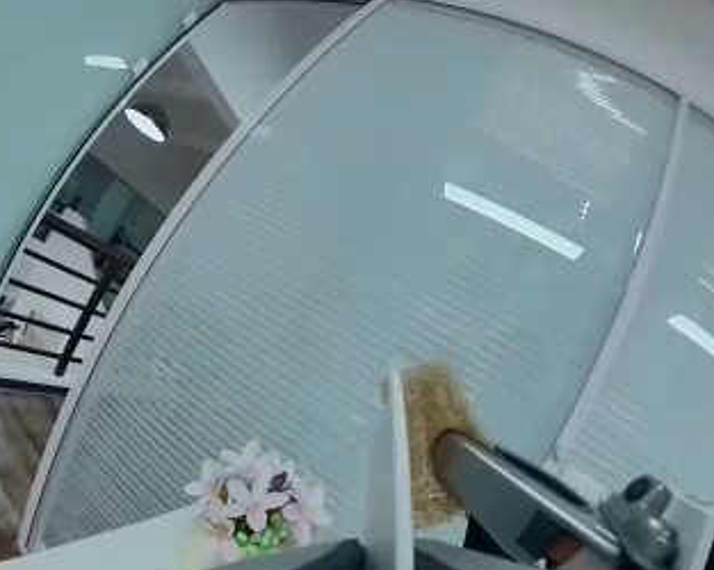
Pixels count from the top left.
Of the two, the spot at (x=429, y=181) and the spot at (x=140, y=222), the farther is the spot at (x=140, y=222).
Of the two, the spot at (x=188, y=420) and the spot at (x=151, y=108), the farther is the spot at (x=151, y=108).
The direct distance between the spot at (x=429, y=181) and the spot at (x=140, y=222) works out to one hundred fifty-seven inches.
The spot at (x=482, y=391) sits twenty-five inches from the camera.
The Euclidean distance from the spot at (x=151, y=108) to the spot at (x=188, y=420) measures one hundred forty inches.
